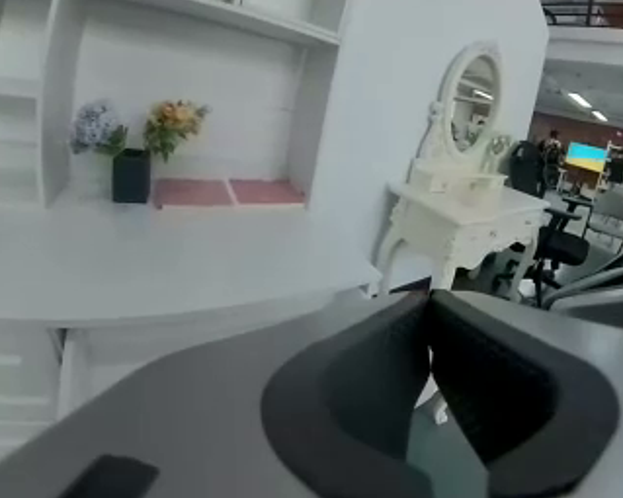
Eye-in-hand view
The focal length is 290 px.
Input: Compare the depth of the spot at pixel [241, 280] and the spot at pixel [459, 45]; which is closer to the camera?
A: the spot at pixel [241, 280]
B: the spot at pixel [459, 45]
Output: A
Input: What's the camera depth reading for the spot at pixel [600, 225]?
A: 54 cm
B: 212 cm
C: 85 cm
D: 134 cm
Output: B
Input: I want to know how far the spot at pixel [539, 274] is from the camera.
A: 85 cm
B: 178 cm
Output: B
Input: Please tell me the depth of the spot at pixel [444, 143] as seen from the camera.
A: 462 cm
B: 248 cm
C: 133 cm
D: 861 cm
Output: C
Input: In this picture, how far from the camera is the spot at pixel [223, 53]?
A: 82 cm
B: 199 cm
C: 308 cm
D: 128 cm
Output: A
